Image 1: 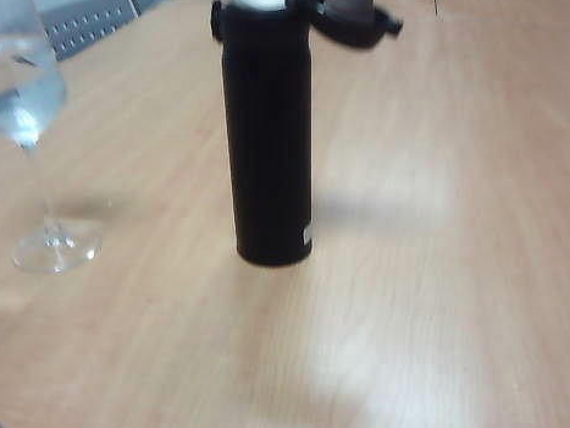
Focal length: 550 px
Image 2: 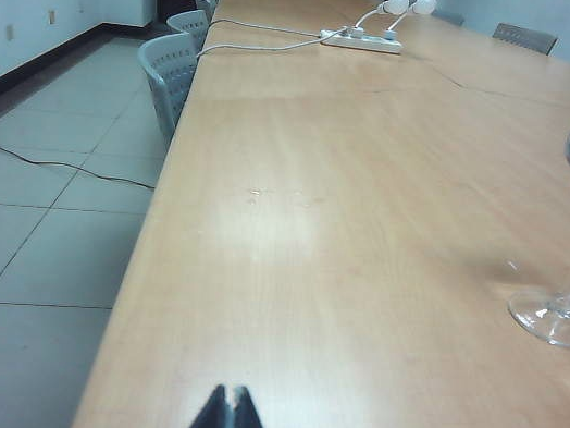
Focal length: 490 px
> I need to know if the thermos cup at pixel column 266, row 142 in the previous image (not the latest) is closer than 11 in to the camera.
No.
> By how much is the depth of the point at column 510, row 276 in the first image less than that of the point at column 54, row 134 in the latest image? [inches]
96.2 in.
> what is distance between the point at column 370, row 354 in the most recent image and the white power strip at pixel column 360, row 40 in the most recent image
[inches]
61.5 in.
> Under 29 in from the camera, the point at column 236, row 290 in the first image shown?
Yes.
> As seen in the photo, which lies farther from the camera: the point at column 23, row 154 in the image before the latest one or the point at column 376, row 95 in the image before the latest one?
The point at column 376, row 95 in the image before the latest one.
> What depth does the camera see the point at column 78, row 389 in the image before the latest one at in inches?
13.8 in.
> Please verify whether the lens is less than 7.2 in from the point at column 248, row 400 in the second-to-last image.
No.
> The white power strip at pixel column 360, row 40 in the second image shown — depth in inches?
68.0 in.
